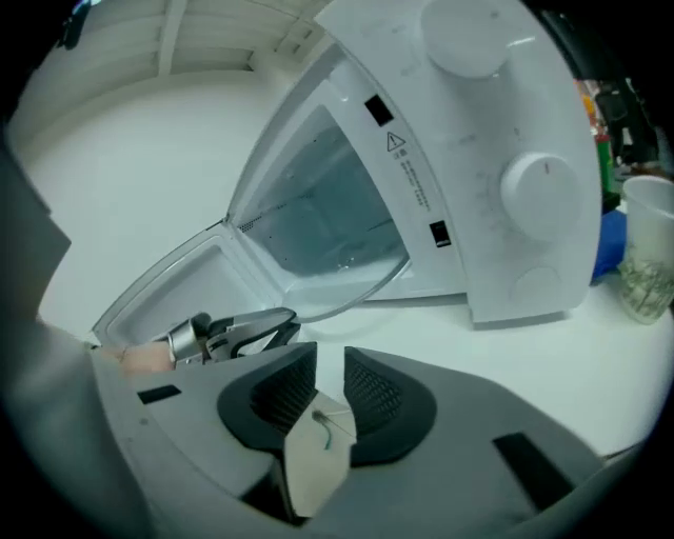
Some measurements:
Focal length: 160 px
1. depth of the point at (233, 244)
292 millimeters
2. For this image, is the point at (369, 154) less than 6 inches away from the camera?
yes
